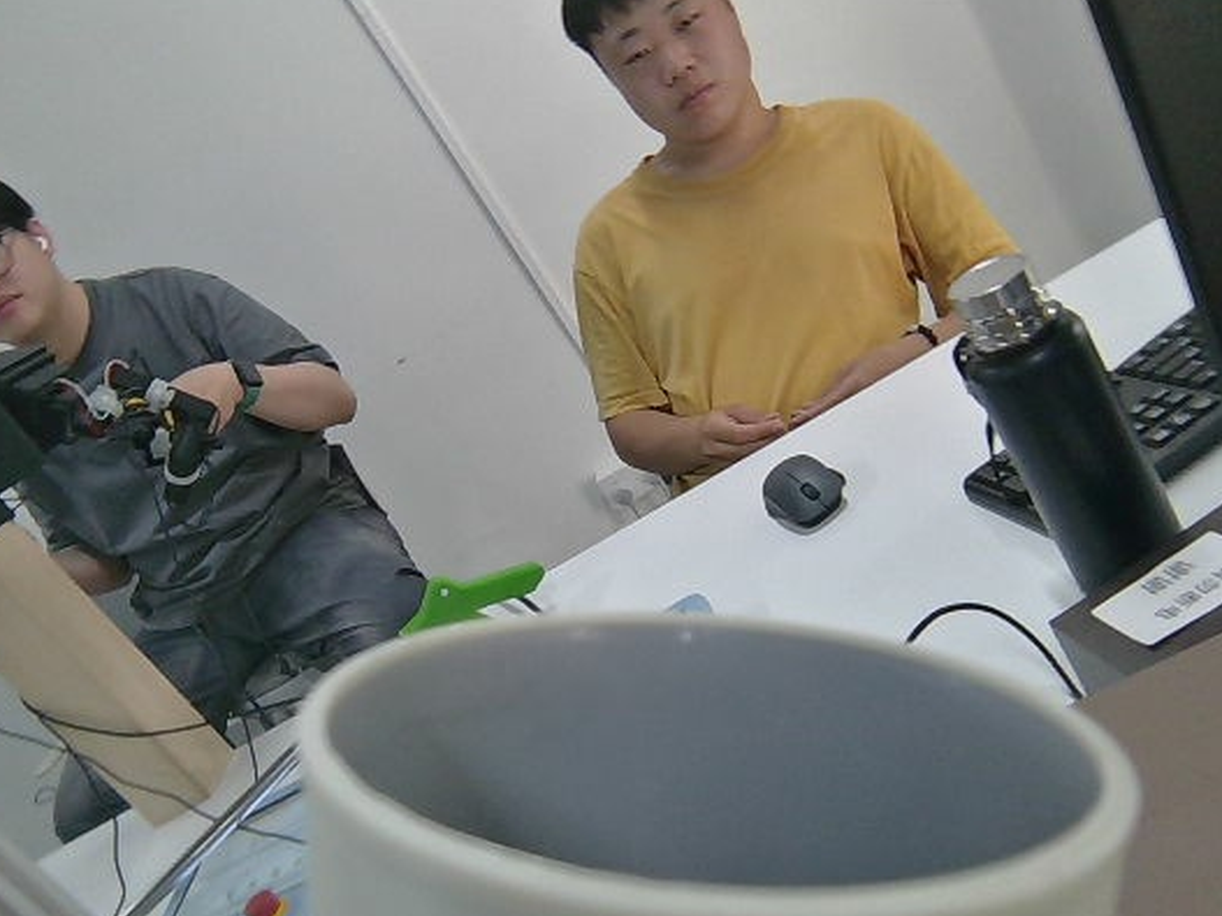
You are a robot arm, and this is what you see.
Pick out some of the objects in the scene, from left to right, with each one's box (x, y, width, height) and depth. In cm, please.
- green clamp: [399, 564, 146, 71]; 109.1 cm
- black computer mouse: [763, 455, 81, 76]; 98.6 cm
- black water bottle: [951, 255, 229, 339]; 61.7 cm

